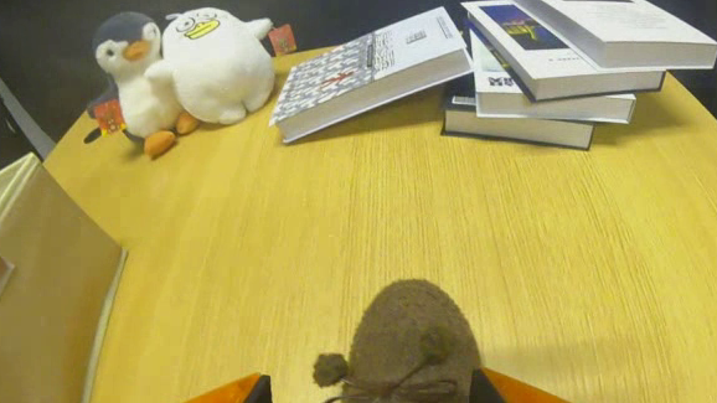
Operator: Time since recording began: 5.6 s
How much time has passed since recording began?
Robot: 5.6 seconds have passed since recording began.
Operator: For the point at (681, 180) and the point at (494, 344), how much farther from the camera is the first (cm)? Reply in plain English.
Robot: The depth offset of the point at (681, 180) relative to the point at (494, 344) is 5.2 cm.
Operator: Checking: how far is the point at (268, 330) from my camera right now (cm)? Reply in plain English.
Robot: The point at (268, 330) appears at a camera distance of 32.7 cm.
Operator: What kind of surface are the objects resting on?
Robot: A light wooden table
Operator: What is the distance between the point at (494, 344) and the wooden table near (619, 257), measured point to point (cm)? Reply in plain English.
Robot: Measured point to point, the point at (494, 344) and the wooden table near (619, 257) are 14.2 cm apart.
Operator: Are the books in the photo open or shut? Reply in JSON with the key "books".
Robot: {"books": "shut"}
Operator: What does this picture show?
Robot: A wooden table holds a plush penguin, a white plush bird, several thick books and a fuzzy brown object near the gripper, with a beige box-like object at the left edge.
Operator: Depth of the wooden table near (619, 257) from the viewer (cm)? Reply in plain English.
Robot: The wooden table near (619, 257) sits 29.6 cm from the camera.
